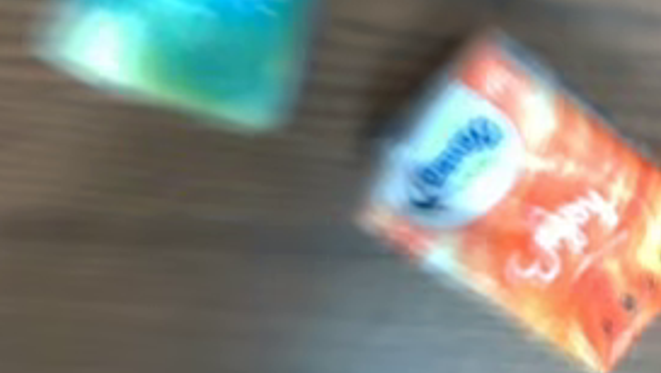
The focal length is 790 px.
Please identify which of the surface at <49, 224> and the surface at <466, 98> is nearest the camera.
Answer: the surface at <466, 98>
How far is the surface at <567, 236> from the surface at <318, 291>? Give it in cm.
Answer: 7.4 cm
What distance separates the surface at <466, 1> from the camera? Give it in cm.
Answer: 18.6 cm
